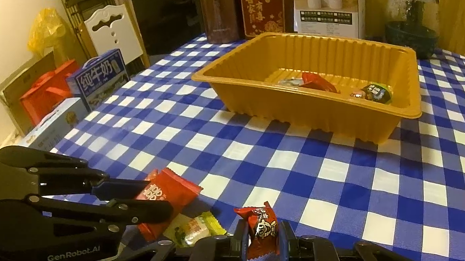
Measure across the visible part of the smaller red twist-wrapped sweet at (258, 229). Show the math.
Actual size ≈ 2.9 cm
Endpoints: (253, 206), (264, 255)
Size in the image = √((264 - 253)² + (255 - 206)²) = 50 px
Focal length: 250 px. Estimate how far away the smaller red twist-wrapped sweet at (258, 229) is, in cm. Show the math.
Distance = focal length · actual size / size in the image = 250 · 2.9 / 50 = 14.5 cm
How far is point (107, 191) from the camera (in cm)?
17.2
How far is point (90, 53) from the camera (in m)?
1.056
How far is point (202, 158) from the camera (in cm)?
28.6
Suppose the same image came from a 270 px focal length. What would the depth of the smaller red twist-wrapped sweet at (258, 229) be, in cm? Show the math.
Distance = focal length · actual size / size in the image = 270 · 2.9 / 50 = 15.7 cm
